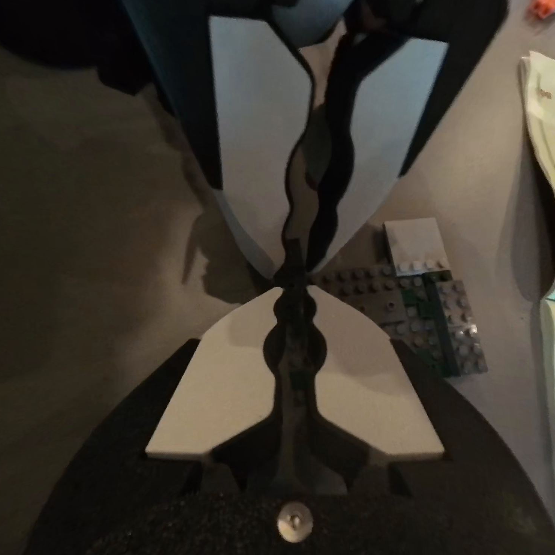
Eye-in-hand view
Question: Could you check if the surface at [174, 202] is closer to the camera than 7 cm?
Answer: no

Question: Tell me which of the surface at [368, 171] and the surface at [231, 243] is more distant from the lens.
Answer: the surface at [231, 243]

Question: Which sits closer to the camera, the surface at [158, 175] or the surface at [325, 234], in this frame?
Answer: the surface at [325, 234]

Question: Can you tell if the surface at [534, 419] is more than 7.7 cm away from the camera?
Answer: yes

Question: Judging from the image, how far is the surface at [271, 469] from the surface at [174, 202], in cm?
Answer: ~14.0 cm

Question: Range to the surface at [271, 469], in cm?
Answer: ~12.7 cm

Question: Between the surface at [534, 419] and the surface at [368, 171], what's the distance, in cm?
Answer: ~15.7 cm

